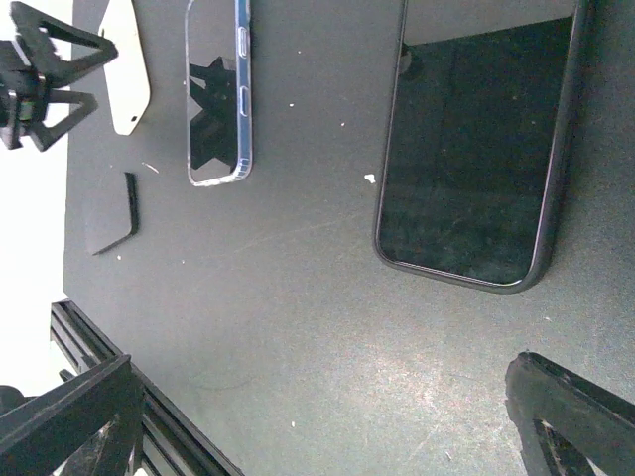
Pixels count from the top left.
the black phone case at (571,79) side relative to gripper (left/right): right
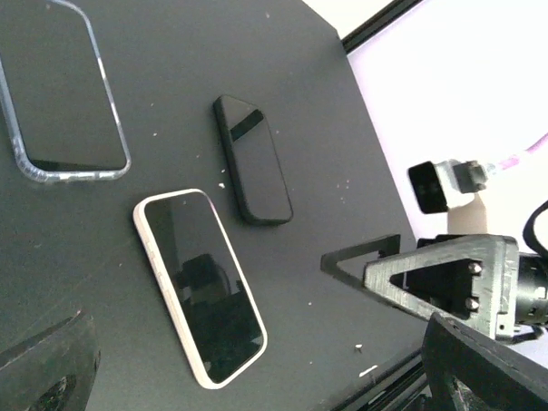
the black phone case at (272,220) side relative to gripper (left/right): right
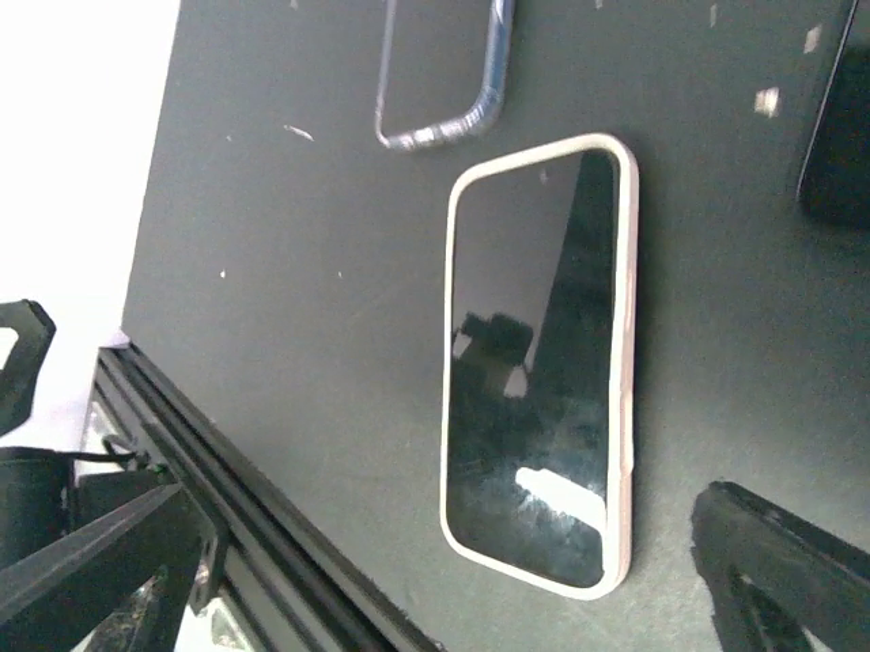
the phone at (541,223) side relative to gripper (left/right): right
